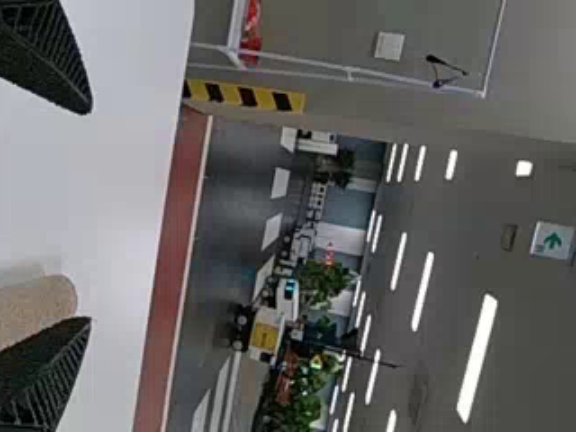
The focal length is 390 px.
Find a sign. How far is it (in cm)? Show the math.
Position in the image: (555, 236)
Edges: (549, 258), (556, 225)
Size in pixels = √((556 − 549)² + (258 − 225)²) = 34 px
True size ≈ 23.0 cm
Depth = focal length × true size / size in pixels = 390 × 23.0 / 34 = 263.8 cm
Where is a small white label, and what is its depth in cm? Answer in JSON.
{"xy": [389, 44], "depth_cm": 188.7}
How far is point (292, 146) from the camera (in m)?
8.020
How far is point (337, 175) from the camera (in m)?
13.480
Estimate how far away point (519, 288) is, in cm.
324.6
